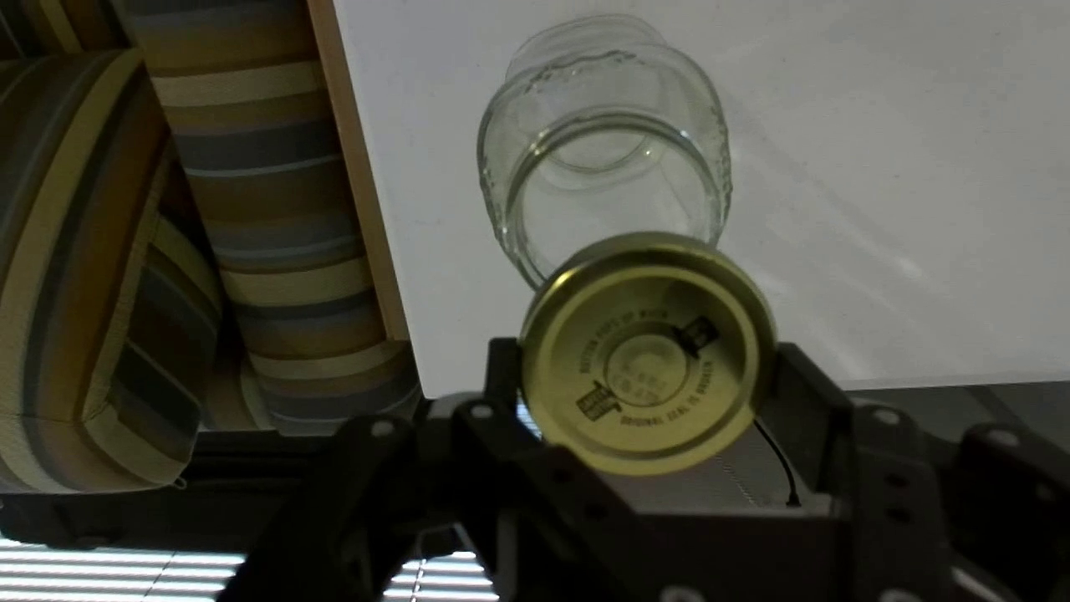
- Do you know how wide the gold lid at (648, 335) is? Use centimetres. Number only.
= 6.3
